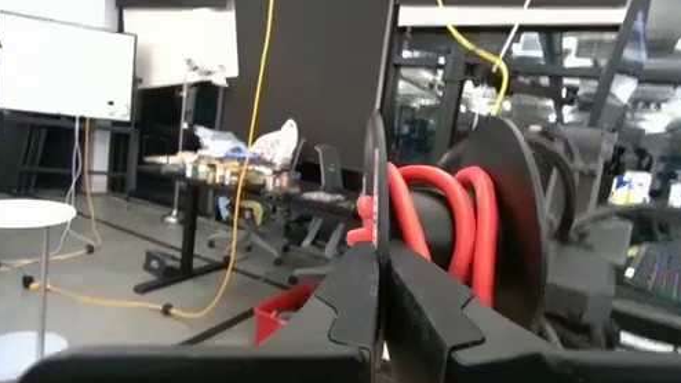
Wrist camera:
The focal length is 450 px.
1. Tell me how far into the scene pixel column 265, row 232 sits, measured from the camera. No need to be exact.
372cm
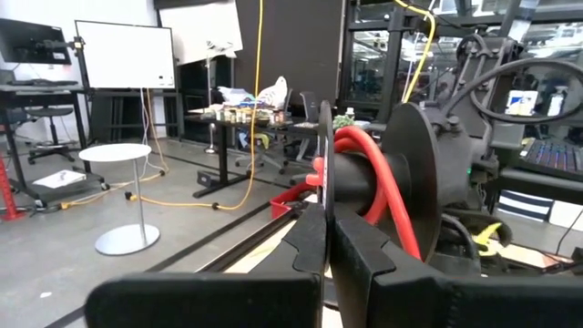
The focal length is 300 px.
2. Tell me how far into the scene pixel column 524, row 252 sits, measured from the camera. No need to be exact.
64cm
